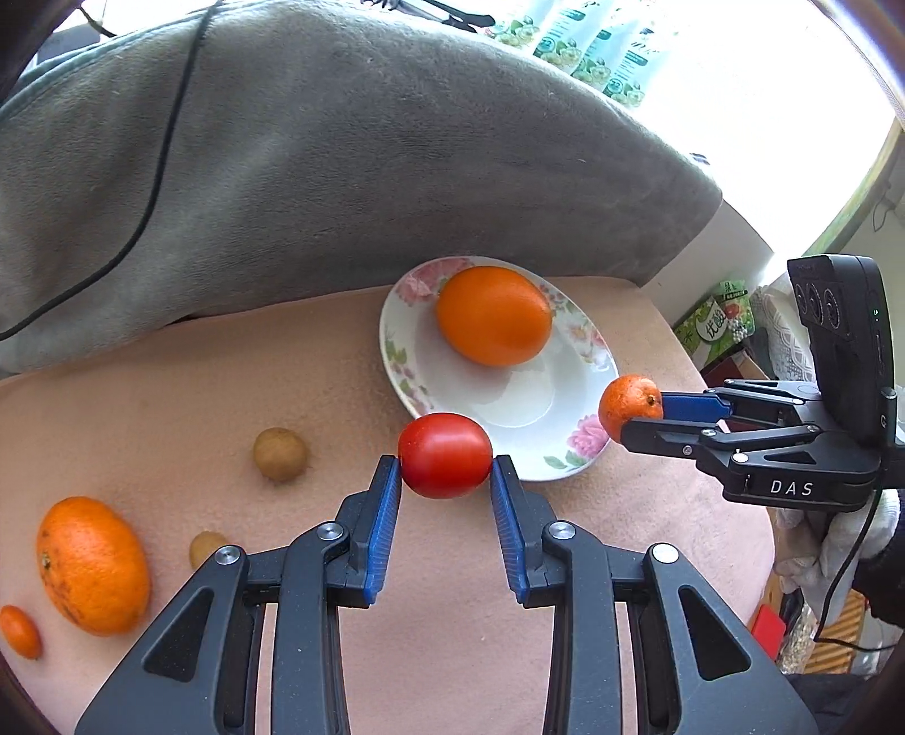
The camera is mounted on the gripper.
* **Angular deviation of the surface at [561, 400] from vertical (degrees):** 65
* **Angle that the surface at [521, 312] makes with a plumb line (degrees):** 56
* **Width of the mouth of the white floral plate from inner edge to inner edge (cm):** 16.5
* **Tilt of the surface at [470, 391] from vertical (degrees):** 86
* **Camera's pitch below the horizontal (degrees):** 52
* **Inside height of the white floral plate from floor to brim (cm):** 2.5
